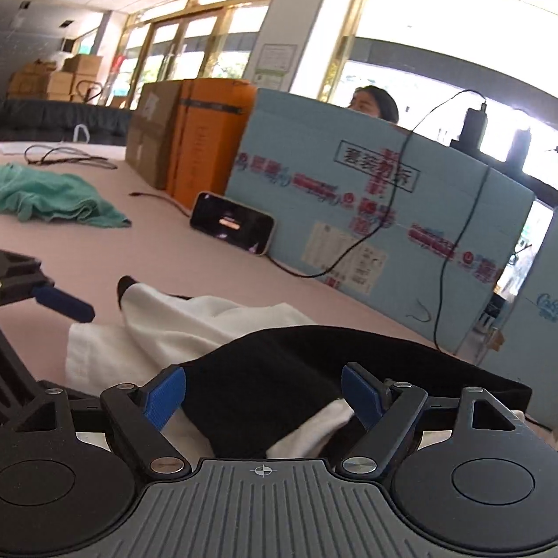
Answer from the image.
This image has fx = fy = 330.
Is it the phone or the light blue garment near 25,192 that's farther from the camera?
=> phone
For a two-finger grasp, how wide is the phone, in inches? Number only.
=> 2.7
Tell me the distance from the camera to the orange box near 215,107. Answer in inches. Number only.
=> 21.7
